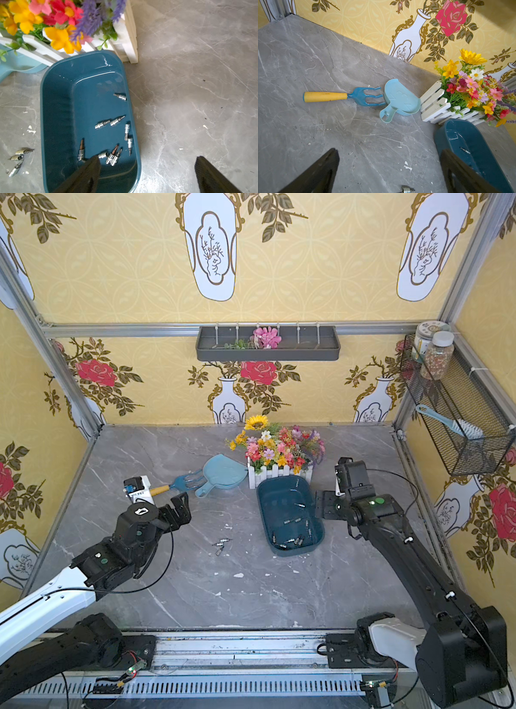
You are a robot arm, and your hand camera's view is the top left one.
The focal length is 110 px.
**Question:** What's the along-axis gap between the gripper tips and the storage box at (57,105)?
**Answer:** 13.7 cm

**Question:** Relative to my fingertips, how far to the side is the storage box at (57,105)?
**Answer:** 18.7 cm to the left

